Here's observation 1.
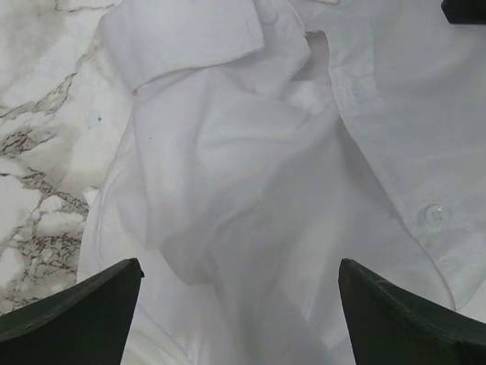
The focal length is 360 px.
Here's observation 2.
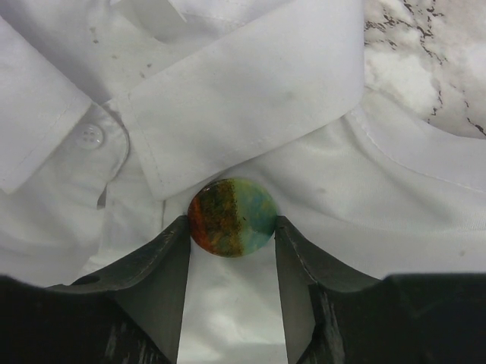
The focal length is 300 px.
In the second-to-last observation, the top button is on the right.
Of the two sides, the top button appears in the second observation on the left.
